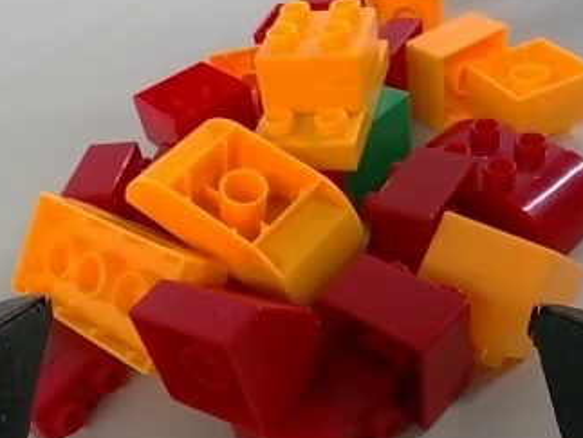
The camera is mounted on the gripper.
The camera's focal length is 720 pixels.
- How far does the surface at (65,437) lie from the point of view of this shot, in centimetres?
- 17.1 cm
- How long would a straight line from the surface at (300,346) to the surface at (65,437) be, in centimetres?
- 6.7 cm
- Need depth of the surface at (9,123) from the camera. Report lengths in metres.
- 0.326 m
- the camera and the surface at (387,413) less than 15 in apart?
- yes
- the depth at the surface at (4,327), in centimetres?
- 8.1 cm
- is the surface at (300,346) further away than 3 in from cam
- yes
